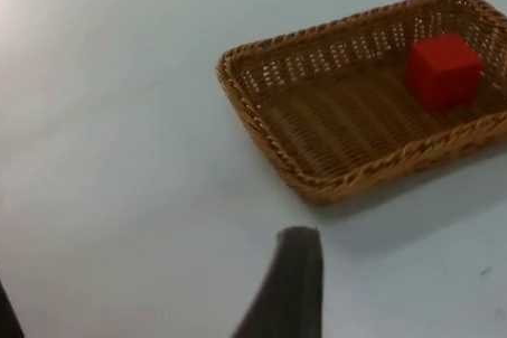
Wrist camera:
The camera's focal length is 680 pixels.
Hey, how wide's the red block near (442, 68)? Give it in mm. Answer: 75
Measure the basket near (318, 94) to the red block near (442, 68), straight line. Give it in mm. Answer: 126
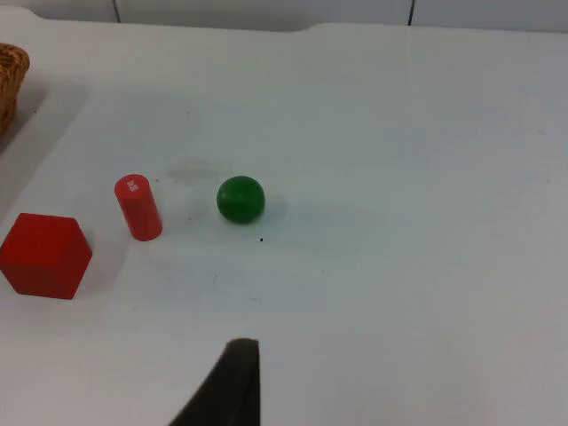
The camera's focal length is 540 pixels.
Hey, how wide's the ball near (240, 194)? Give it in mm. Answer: 44
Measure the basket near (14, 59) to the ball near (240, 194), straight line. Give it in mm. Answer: 292
